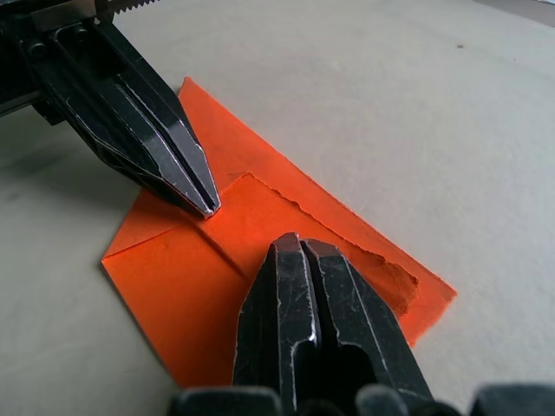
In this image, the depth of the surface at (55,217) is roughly 118 mm.
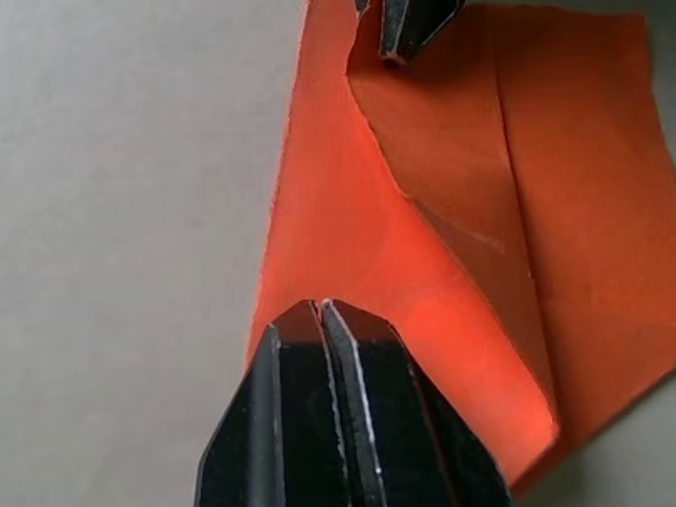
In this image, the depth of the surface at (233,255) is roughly 114 mm.
